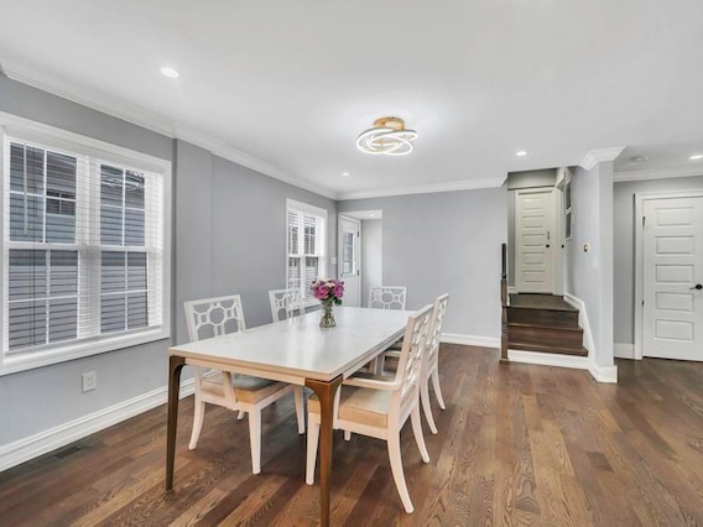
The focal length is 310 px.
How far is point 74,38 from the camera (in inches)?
71.6

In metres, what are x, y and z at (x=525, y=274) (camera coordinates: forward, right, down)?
(5.26, 3.03, 0.18)

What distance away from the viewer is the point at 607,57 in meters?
1.73

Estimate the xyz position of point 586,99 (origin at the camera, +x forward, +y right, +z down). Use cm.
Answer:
(220, 173, -120)

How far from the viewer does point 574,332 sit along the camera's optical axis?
12.1ft

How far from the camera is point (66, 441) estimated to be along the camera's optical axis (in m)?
2.26

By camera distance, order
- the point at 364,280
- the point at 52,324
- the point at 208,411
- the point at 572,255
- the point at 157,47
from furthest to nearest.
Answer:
the point at 364,280
the point at 572,255
the point at 208,411
the point at 52,324
the point at 157,47

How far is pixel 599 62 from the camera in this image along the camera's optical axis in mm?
1773

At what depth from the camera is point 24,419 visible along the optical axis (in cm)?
210

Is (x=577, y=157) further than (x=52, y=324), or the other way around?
(x=577, y=157)

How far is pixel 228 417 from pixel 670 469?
10.1ft

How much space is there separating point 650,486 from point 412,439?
1.37 m

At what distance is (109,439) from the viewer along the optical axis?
2.31 metres

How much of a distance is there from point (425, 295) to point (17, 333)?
14.4 ft

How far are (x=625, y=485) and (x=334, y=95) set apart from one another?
10.0 ft

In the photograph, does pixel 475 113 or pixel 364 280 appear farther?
pixel 364 280

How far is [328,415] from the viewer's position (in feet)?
4.61

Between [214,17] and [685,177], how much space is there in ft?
17.6

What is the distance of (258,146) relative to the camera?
342 cm

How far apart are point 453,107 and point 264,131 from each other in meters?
1.72

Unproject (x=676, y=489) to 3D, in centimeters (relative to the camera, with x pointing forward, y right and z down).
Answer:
(165, 183, 127)

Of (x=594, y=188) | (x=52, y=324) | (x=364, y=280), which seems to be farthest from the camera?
(x=364, y=280)
